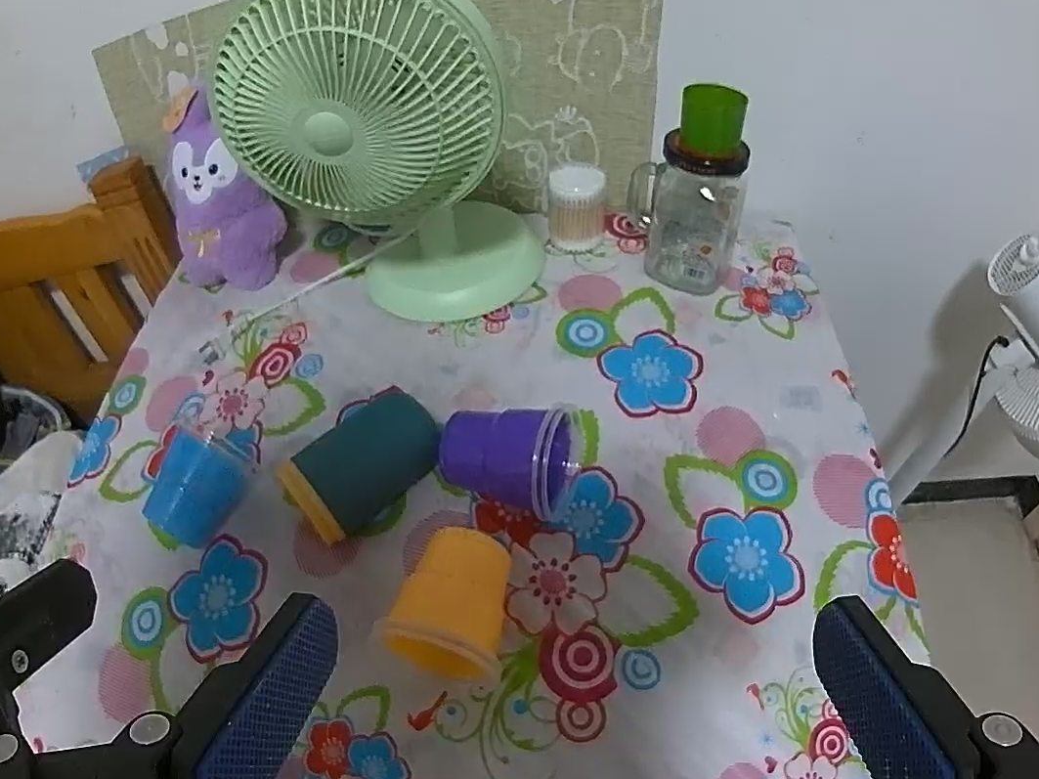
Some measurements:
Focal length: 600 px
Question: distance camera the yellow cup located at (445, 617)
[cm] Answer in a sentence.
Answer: Measured from the camera, the yellow cup located at (445, 617) is 30.9 cm away.

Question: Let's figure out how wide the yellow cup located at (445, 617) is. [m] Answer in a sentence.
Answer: The yellow cup located at (445, 617) measures 0.061 m across.

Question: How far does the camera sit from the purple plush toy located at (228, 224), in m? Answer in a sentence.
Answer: The purple plush toy located at (228, 224) is at a depth of 0.512 m.

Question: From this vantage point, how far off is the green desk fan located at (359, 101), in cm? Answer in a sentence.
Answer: The green desk fan located at (359, 101) lies at roughly 31.7 cm from the camera.

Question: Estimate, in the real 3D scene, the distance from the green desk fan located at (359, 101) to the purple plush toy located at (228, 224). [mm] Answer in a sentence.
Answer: The segment joining the green desk fan located at (359, 101) and the purple plush toy located at (228, 224) has a length of 293 mm.

